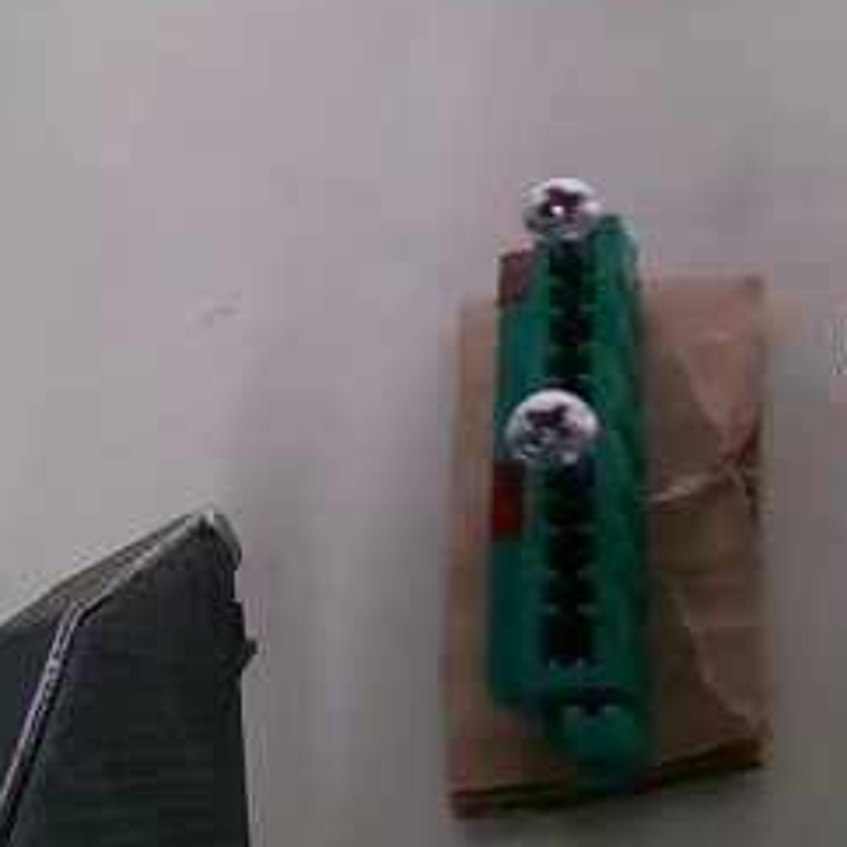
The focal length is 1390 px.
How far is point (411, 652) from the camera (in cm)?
11.7
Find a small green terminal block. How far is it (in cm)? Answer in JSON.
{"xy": [565, 649], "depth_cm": 10.1}
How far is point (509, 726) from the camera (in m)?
0.110
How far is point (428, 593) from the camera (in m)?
0.120
